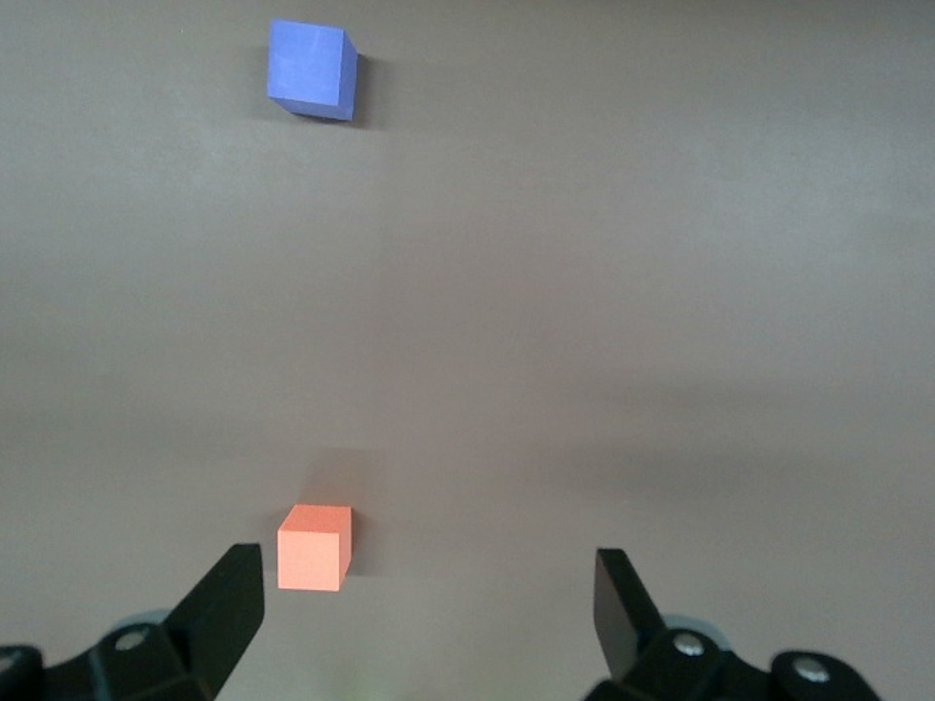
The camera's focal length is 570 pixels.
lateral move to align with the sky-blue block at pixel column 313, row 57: Left 0.116 metres
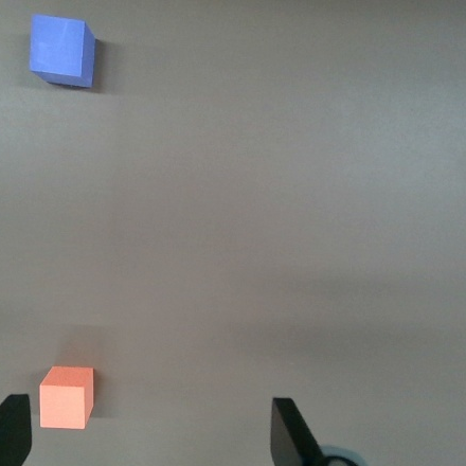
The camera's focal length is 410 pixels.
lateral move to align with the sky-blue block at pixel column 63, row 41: Left 0.121 metres
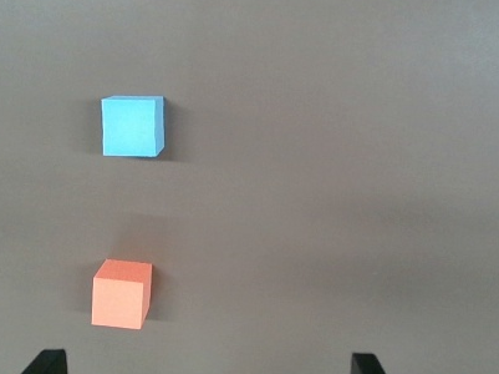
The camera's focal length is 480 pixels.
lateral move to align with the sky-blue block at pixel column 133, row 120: Left 0.107 metres
